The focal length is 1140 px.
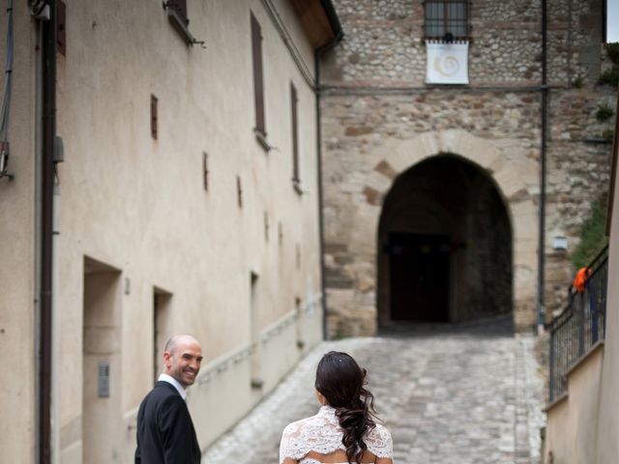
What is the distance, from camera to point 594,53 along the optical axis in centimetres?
1878

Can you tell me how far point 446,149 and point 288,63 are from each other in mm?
3675

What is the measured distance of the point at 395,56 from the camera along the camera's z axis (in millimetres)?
19000

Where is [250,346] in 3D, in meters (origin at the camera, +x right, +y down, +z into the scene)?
(-0.68, 1.31, 13.08)

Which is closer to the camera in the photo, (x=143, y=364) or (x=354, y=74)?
(x=143, y=364)

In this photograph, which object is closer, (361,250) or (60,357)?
(60,357)

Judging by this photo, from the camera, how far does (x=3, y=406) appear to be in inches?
253

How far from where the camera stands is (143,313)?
890 centimetres

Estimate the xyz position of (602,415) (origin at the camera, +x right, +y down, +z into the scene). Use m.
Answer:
(1.80, 1.12, 7.00)

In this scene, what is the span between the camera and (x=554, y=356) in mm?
12000

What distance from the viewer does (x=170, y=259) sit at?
9.65m

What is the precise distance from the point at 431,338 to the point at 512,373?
4025 millimetres

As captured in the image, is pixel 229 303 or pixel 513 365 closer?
pixel 229 303

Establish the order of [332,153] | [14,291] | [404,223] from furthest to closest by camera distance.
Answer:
[404,223] > [332,153] > [14,291]

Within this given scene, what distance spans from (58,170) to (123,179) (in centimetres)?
138

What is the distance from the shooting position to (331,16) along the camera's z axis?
17578 millimetres

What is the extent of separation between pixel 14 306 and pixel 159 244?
2.83m

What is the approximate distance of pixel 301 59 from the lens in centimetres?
1748

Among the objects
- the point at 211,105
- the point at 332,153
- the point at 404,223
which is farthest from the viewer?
the point at 404,223

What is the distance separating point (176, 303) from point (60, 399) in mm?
3009

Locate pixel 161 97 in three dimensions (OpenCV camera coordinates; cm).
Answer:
(-124, -112, 948)

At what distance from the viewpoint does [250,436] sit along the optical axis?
11.7 metres

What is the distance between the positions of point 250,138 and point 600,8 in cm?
804
